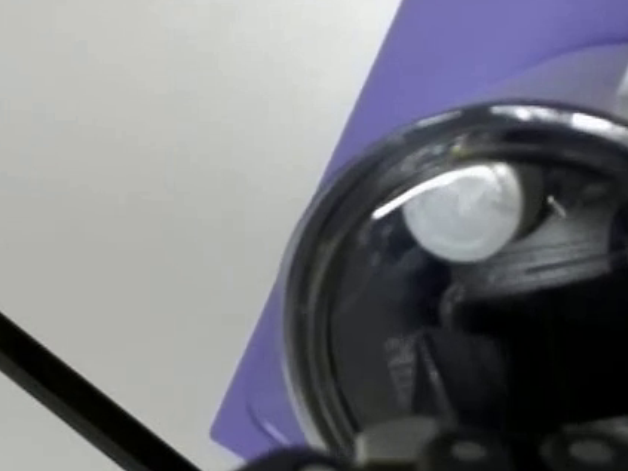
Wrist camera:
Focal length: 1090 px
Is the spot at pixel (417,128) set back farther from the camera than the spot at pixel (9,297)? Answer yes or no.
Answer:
no
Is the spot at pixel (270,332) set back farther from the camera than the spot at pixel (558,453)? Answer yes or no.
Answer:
yes
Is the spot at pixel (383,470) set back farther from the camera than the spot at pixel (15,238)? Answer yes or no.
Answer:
no
